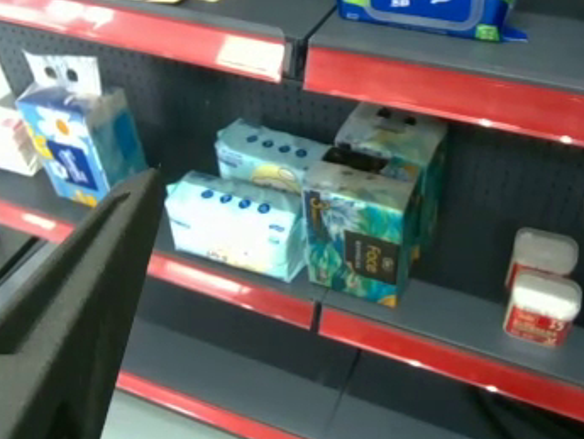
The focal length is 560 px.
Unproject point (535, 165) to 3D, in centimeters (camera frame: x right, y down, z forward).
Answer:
(35.9, -8.0, 78.6)

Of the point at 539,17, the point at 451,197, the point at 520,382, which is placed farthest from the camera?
the point at 451,197

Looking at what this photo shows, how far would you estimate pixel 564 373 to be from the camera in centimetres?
68.5

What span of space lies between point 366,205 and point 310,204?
0.243ft

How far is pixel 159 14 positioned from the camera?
564 mm

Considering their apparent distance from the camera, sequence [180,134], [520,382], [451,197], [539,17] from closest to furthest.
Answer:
[539,17] < [520,382] < [451,197] < [180,134]

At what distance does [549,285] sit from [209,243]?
467 mm

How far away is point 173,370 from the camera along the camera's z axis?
1082mm

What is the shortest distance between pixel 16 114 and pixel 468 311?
0.768m

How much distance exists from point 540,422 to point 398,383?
26.9 cm

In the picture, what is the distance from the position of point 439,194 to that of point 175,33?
1.490 feet

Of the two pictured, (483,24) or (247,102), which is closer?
(483,24)

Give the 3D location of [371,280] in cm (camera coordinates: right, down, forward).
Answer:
(10.9, 8.2, 74.5)

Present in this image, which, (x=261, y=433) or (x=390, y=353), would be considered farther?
(x=261, y=433)

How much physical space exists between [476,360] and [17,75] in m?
1.018

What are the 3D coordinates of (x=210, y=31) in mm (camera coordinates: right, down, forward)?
(-78, -184, 547)

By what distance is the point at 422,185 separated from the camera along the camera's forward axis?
699 millimetres

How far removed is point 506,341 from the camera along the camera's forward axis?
28.46 inches

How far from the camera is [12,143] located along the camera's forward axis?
3.056 ft

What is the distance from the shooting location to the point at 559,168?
77.3cm

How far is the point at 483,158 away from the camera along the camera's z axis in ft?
2.672

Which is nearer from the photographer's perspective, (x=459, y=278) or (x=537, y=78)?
(x=537, y=78)

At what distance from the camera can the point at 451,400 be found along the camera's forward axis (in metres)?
1.030
